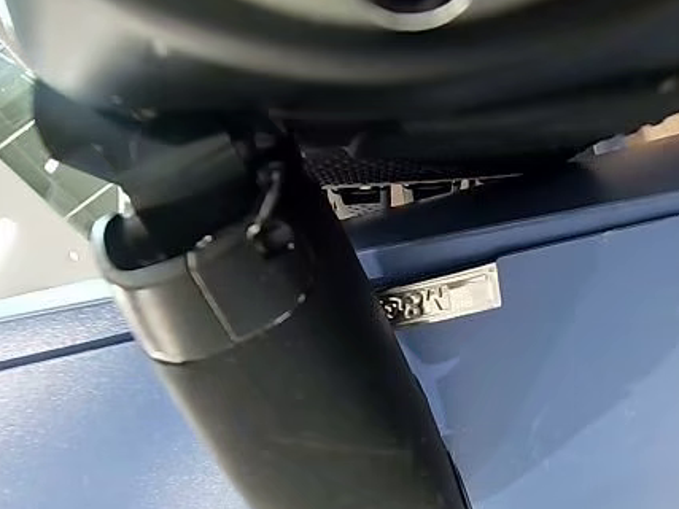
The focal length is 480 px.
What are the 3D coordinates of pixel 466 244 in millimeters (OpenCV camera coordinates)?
(26, -2, 96)

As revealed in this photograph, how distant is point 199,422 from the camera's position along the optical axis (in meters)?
0.07

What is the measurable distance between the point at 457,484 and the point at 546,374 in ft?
0.13

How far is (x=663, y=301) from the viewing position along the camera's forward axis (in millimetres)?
102

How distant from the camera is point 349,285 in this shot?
0.219 ft

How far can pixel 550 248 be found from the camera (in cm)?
9.7

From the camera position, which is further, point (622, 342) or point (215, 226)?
point (622, 342)

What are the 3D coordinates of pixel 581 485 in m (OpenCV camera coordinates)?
(0.070, 0.067, 0.127)

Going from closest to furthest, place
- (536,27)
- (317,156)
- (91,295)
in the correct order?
(536,27), (317,156), (91,295)

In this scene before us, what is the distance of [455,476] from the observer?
8.1 centimetres

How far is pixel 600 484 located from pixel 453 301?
0.275 ft

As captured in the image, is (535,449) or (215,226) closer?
(215,226)

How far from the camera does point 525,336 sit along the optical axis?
10.3 cm

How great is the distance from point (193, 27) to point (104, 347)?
2.81 inches

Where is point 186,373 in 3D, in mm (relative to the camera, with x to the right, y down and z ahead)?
(-20, 15, 62)

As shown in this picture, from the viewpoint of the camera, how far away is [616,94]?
2.43 inches

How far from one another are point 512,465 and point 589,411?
0.079ft

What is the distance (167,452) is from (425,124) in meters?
0.10

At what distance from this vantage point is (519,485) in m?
0.12

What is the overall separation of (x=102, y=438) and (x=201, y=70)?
0.303 feet

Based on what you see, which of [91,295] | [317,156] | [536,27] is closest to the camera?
[536,27]

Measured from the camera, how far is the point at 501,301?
10.0 cm

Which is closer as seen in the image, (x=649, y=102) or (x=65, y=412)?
(x=649, y=102)
